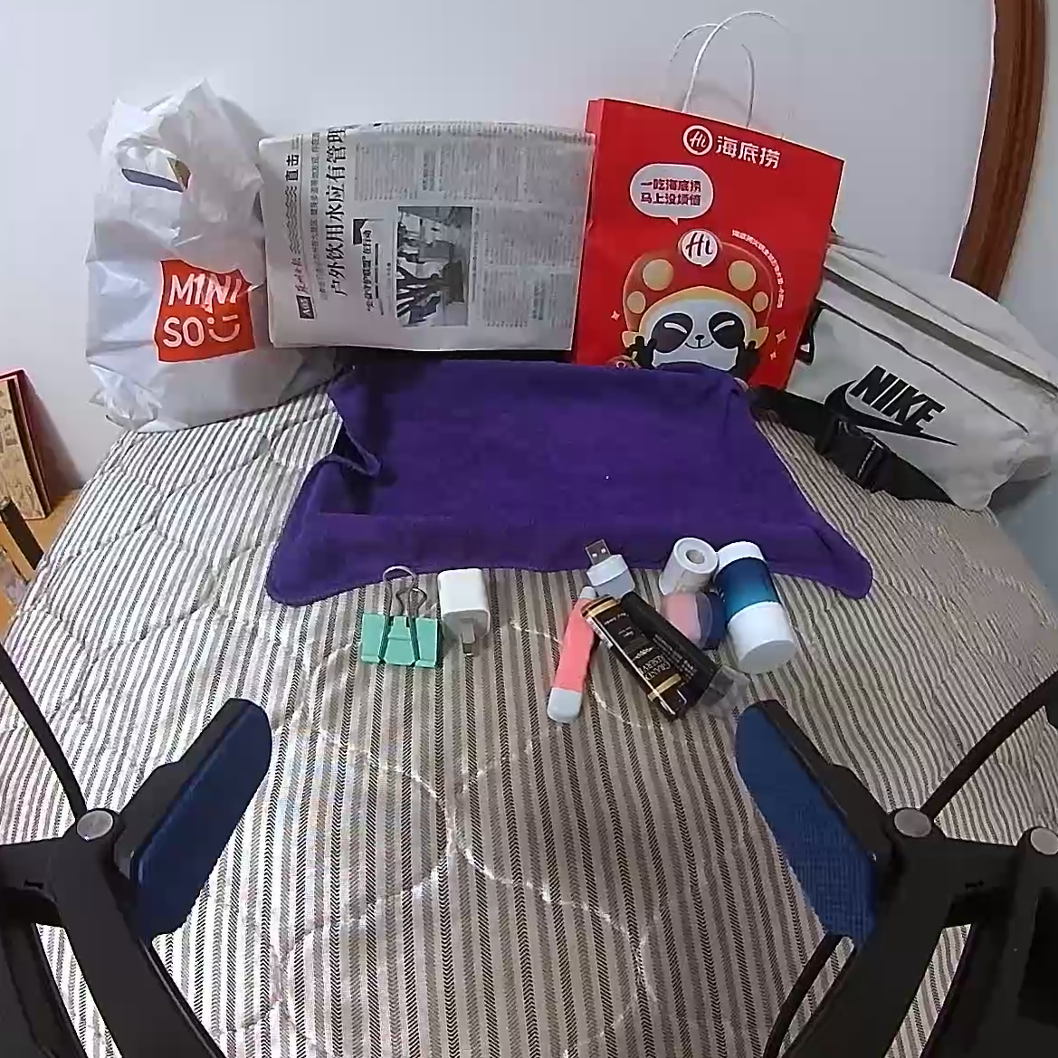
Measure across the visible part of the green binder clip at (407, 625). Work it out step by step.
Actual size ≈ 4.3 cm
Edges: (360, 623), (438, 627)
Size in the image = √((438 - 360)² + (627 - 623)²) = 78 px
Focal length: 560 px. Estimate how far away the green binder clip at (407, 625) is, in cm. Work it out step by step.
Depth = focal length × actual size / size in the image = 560 × 4.3 / 78 = 30.9 cm
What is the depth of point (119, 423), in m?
0.43
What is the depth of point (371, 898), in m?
0.20
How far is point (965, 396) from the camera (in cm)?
37.1
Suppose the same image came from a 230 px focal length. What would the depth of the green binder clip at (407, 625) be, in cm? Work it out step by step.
Depth = focal length × actual size / size in the image = 230 × 4.3 / 78 = 12.7 cm
